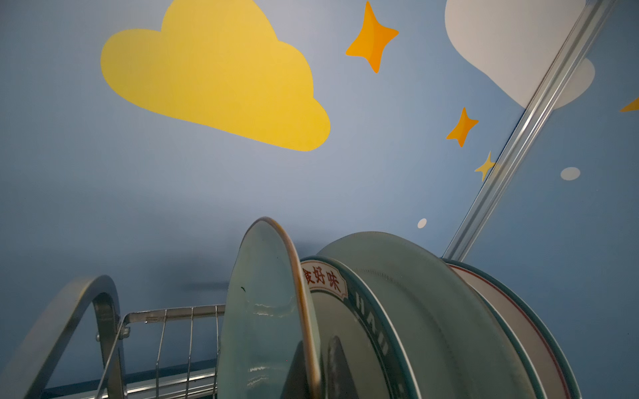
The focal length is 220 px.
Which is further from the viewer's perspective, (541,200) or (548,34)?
(541,200)

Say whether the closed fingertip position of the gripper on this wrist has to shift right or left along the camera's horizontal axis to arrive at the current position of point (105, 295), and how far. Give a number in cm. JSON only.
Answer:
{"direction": "left", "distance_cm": 15.4}

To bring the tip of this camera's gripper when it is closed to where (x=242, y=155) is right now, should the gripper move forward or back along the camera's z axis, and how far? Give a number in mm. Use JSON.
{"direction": "forward", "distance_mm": 191}

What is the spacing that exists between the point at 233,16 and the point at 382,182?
0.981 ft

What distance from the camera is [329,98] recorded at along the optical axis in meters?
0.29

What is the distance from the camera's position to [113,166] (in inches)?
9.44

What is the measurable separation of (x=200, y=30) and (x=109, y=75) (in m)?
0.09

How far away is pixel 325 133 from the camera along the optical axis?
314 mm

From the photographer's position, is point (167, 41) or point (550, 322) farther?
point (550, 322)

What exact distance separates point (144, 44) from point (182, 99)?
0.05 metres

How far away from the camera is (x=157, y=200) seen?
0.892ft

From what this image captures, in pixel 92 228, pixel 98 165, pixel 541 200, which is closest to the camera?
pixel 98 165

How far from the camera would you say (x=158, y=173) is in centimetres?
25.9

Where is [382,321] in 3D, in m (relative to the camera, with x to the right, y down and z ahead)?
(0.034, 0.050, 0.114)

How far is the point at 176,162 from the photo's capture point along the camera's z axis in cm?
26.1

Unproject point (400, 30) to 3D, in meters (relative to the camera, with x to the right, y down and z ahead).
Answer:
(0.109, -0.224, 0.286)

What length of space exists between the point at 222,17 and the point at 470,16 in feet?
1.08

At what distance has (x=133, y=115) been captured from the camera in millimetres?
228

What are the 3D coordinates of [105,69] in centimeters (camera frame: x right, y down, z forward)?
(-19.4, -12.7, 20.6)

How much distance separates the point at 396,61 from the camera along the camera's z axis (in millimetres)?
303

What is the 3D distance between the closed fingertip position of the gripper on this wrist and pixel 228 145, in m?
0.25

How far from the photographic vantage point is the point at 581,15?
0.38m

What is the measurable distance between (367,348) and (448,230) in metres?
0.53

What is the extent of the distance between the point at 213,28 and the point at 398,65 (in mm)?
233

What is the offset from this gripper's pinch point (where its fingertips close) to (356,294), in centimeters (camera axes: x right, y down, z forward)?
(2.4, -0.8, 3.6)

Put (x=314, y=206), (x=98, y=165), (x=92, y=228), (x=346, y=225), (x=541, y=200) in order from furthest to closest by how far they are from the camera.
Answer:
(x=541, y=200)
(x=346, y=225)
(x=314, y=206)
(x=92, y=228)
(x=98, y=165)

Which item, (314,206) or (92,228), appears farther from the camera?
(314,206)
